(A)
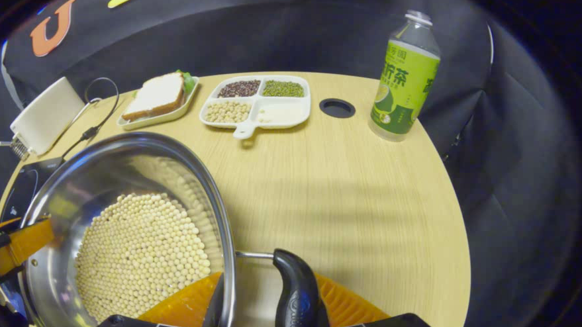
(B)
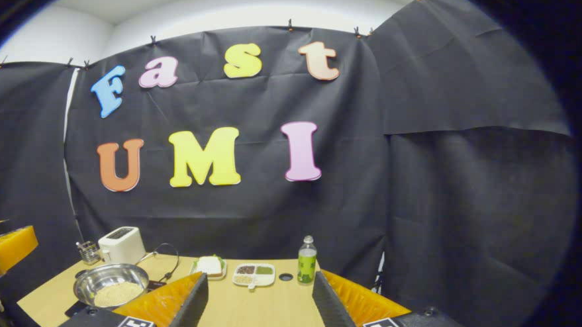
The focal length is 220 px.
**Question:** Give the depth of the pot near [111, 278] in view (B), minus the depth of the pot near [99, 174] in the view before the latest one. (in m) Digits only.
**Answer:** 0.249

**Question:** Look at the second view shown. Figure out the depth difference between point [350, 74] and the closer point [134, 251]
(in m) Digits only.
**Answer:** 0.271

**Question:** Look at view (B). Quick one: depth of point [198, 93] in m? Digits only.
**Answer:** 0.910

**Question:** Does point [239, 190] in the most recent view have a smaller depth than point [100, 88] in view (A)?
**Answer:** no

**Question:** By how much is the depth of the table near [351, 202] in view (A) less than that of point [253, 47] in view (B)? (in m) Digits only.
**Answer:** 0.727

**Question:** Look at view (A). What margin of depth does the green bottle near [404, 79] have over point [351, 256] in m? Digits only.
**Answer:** 0.031

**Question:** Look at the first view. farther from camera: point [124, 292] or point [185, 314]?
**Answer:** point [124, 292]

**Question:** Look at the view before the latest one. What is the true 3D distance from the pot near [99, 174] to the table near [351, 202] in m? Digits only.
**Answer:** 0.282

